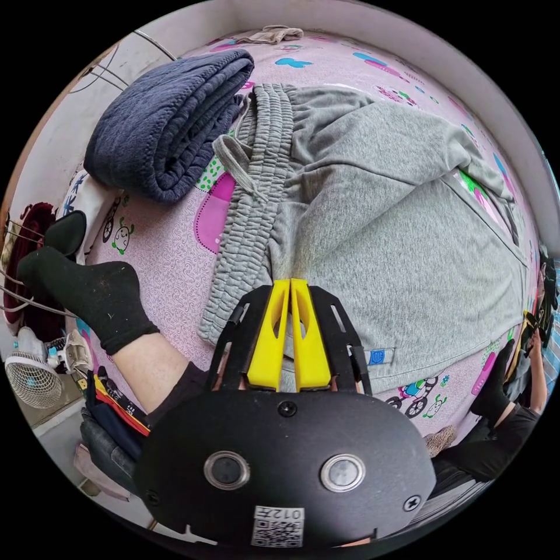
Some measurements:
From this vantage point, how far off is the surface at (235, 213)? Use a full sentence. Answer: Measured from the camera, the surface at (235, 213) is 150 mm away.
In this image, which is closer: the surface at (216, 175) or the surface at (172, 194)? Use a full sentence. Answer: Of the surface at (216, 175) and the surface at (172, 194), the camera is closer to the surface at (172, 194).
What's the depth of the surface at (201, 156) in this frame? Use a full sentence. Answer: In camera coordinates, the surface at (201, 156) has a depth of 147 mm.
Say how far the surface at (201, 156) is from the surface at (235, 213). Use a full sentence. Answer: The segment joining the surface at (201, 156) and the surface at (235, 213) has a length of 98 mm.
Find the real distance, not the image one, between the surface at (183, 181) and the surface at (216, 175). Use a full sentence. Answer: A straight line from the surface at (183, 181) to the surface at (216, 175) would be 40 mm long.
